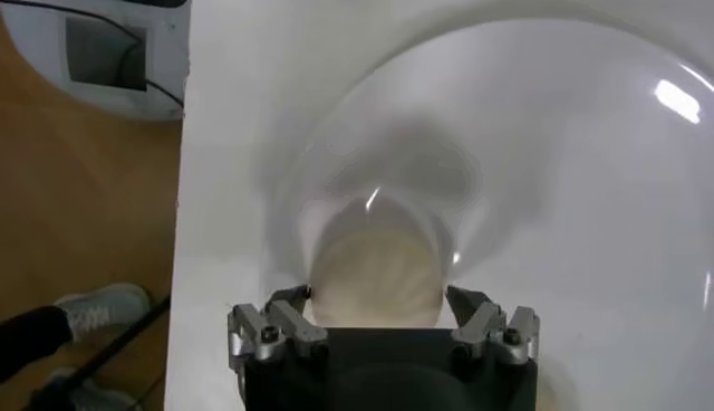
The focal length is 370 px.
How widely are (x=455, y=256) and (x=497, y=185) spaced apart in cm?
5.2

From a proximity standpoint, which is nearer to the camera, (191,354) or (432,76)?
(432,76)

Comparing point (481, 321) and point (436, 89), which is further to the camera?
point (436, 89)

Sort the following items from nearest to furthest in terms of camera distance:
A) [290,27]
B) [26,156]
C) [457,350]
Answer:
[457,350] < [290,27] < [26,156]

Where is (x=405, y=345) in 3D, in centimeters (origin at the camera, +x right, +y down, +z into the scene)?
(1.8, 5.7, 15.1)

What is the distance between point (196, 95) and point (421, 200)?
0.162 meters

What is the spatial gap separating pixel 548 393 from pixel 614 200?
0.444 ft

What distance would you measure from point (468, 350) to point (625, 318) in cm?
16.2

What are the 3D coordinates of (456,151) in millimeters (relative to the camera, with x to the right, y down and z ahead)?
(59, -35, 227)

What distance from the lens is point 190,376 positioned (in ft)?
0.838

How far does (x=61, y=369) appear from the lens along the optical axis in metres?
1.009

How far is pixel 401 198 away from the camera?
0.232m

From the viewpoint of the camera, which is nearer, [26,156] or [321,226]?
[321,226]

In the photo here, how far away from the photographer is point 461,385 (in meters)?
0.126

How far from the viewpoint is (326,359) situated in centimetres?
14.3

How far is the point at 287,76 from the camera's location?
23.5cm

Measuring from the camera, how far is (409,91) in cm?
21.1

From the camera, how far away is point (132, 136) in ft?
3.224

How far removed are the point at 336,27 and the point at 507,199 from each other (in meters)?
0.154

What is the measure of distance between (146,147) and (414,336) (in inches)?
41.32

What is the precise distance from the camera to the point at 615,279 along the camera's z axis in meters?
0.236

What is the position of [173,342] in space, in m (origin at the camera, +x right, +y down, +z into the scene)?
(-0.131, 0.094, 0.253)

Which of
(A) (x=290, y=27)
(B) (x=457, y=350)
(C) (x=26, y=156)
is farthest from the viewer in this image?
(C) (x=26, y=156)
